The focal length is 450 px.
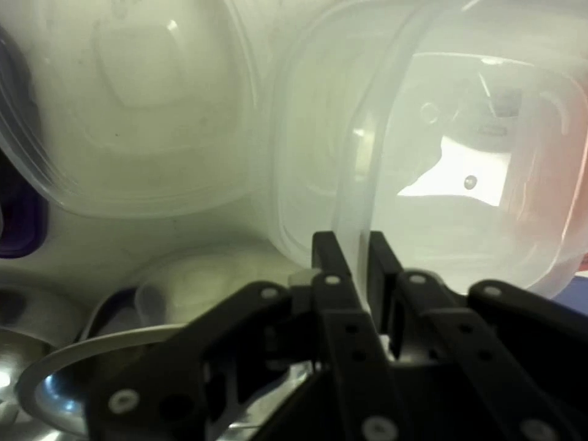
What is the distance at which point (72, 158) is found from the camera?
33.5 centimetres

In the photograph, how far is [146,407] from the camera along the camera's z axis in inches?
3.19

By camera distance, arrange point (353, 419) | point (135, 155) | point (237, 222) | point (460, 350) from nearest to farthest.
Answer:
1. point (353, 419)
2. point (460, 350)
3. point (135, 155)
4. point (237, 222)

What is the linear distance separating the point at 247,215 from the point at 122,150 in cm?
11.1

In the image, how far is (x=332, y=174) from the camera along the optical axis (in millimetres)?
336

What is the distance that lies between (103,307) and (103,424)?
22.9 centimetres

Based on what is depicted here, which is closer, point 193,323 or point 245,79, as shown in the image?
point 193,323

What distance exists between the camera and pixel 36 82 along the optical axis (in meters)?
0.299

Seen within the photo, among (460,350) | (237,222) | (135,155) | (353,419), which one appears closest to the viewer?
(353,419)

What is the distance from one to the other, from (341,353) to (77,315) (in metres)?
0.384

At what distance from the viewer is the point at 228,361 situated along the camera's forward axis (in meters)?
0.100

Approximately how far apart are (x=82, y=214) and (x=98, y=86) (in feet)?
0.372

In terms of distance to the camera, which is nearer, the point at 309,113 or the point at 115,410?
the point at 115,410

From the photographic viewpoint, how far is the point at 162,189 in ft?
1.170

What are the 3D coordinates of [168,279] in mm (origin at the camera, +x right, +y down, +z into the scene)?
(-85, 40, 302)

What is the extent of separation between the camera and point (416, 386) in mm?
93

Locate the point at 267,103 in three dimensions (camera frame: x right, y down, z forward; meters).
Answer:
(-0.019, -0.080, 0.308)

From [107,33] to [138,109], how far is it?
53 mm

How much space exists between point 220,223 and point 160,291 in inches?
3.95

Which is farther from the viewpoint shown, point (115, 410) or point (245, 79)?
point (245, 79)

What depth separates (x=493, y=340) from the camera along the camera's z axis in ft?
0.321

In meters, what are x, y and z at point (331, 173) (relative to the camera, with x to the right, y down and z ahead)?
(0.028, -0.035, 0.336)

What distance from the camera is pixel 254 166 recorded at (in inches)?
13.36
